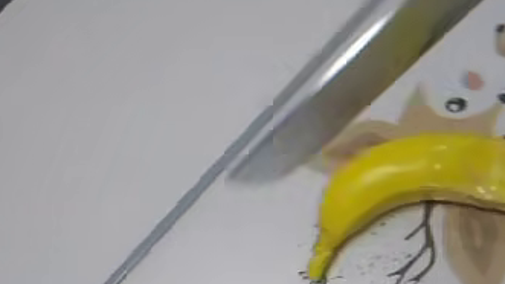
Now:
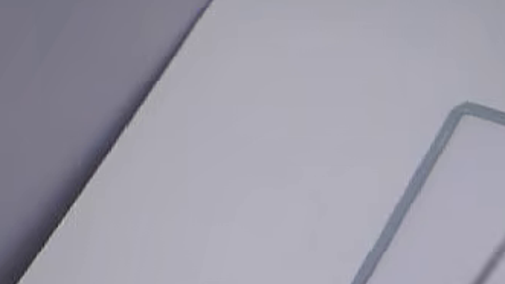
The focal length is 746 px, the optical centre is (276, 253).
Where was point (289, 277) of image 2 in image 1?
[277, 20]
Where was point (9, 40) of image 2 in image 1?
out of view
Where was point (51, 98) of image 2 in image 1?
out of view
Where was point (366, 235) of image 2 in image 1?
out of view
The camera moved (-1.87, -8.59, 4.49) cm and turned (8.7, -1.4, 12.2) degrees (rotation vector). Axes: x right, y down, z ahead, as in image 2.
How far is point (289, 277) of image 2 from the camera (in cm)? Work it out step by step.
Match in image 1: (277, 20)
Lens distortion: small
Without the rotation = (277, 20) rotated by (-8.7, 1.4, -12.2) degrees = (259, 142)
Disparity in y = 142 - 277 = -135 px
Pixels from centre = 142 - 253 = -111 px
Depth = (focal length × move down - pixels from centre × move ahead) / disparity = (746 × (-8.59) - (-111) × 4.49) / (-135) = (-6408.14 - (-498.39)) / (-135) = -5909.75 / (-135) = 43.8 cm
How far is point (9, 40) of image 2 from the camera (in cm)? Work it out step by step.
Match in image 1: out of view, so can't triangulate
Depth by eye ≈ 45.7 cm
